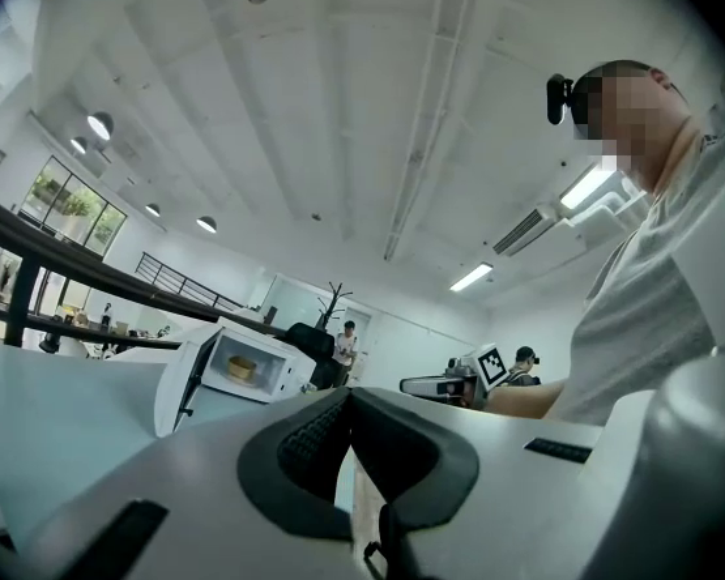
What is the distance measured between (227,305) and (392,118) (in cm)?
509.3

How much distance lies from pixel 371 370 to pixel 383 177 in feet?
12.61

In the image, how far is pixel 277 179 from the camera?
136.94 inches

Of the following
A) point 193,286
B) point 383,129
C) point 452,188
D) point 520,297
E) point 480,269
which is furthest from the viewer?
point 193,286

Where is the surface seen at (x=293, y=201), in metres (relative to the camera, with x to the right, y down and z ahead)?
(-1.596, -2.084, 4.220)

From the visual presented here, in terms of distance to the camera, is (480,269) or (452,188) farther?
(480,269)

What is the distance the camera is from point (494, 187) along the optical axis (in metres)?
2.13

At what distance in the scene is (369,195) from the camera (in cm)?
330.0

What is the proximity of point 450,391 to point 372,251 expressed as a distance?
4703 mm

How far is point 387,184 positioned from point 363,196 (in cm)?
58.4

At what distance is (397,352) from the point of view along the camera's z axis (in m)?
4.38

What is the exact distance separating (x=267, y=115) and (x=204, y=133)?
1679 mm

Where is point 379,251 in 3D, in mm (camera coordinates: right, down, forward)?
(428, -962, 4866)

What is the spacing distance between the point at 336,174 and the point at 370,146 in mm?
813

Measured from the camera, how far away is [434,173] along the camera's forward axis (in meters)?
2.25

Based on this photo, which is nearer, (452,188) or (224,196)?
(452,188)

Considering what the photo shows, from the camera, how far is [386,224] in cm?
387.8

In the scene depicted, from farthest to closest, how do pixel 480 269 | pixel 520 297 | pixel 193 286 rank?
pixel 193 286
pixel 520 297
pixel 480 269

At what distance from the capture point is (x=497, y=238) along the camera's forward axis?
2881 mm

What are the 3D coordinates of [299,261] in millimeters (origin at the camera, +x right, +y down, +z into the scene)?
(-1543, -702, 4684)

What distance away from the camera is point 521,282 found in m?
3.36

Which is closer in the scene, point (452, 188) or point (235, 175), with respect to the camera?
point (452, 188)

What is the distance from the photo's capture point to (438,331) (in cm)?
448.7
